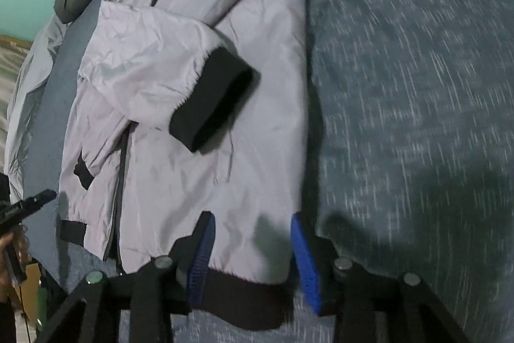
Q1. Determine the length of the black cuff seen at column 226, row 76.
A1. 92 millimetres.

Q2. Distance of the black cuff seen at column 226, row 76 from the lens?
A2. 198 millimetres.

